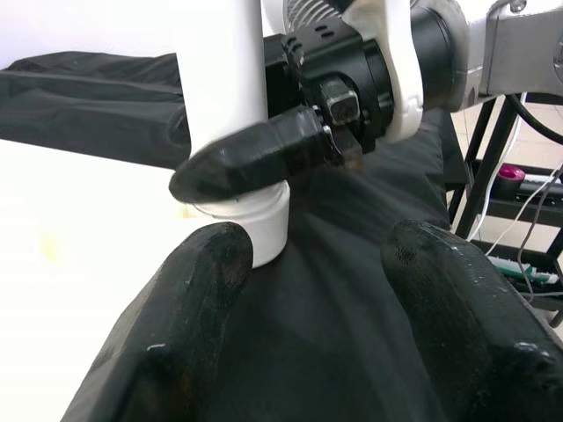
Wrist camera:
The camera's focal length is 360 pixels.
camera to the point at x=492, y=22 distance pls
[millimeters]
Answer: 141 mm
Quick sanity check: the point at x=422, y=246 more than 50 mm out from the camera? Return a boolean.
Answer: true
From the camera, how far is the point at x=217, y=301 (millimeters)?
Answer: 73 mm
